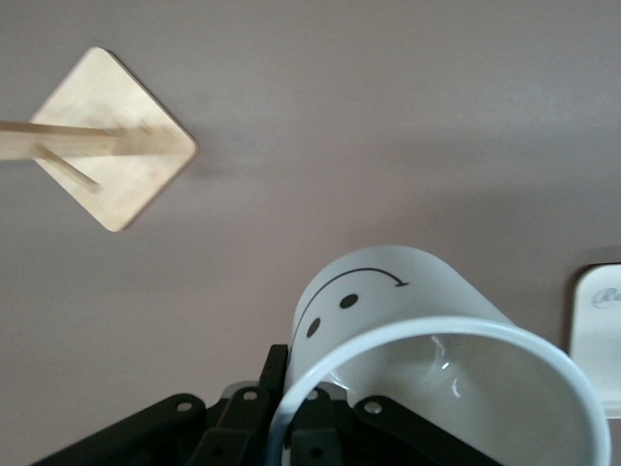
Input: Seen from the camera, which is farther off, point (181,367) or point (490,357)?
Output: Looking at point (181,367) and point (490,357), the one further back is point (181,367).
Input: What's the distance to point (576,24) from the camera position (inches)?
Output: From the lens, point (576,24) is about 16.1 inches away.
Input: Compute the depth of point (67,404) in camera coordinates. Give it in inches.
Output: From the viewpoint of this photo, point (67,404) is 21.6 inches away.
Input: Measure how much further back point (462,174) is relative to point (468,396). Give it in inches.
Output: How much farther point (462,174) is than point (468,396) from the camera: 11.2 inches.
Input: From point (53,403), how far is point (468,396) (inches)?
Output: The straight-line distance between point (53,403) and point (468,396) is 24.3 inches.
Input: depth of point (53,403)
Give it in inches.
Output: The camera is separated from point (53,403) by 21.6 inches.
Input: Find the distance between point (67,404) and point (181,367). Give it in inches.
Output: Straight-line distance, point (67,404) to point (181,367): 7.4 inches.
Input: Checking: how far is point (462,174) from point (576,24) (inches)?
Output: The distance of point (462,174) from point (576,24) is about 7.7 inches.
